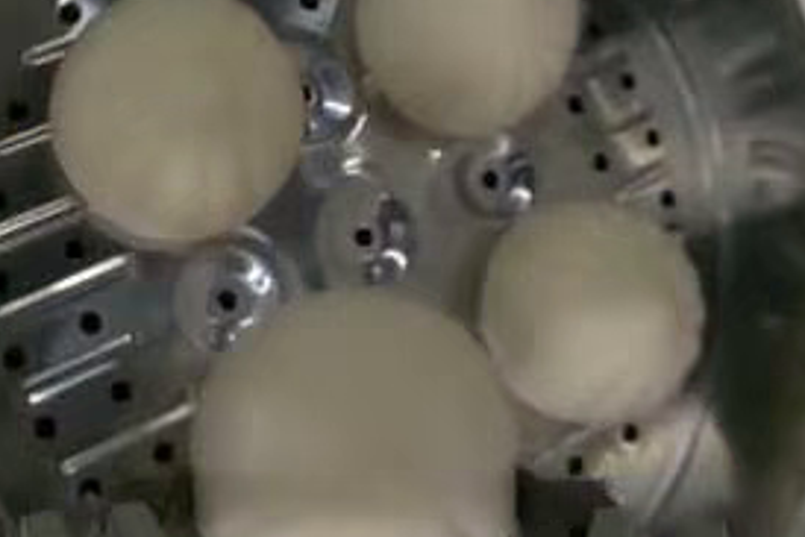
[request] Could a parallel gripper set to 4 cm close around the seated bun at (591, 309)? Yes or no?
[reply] no
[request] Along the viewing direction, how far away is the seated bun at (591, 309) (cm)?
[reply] about 29.1 cm
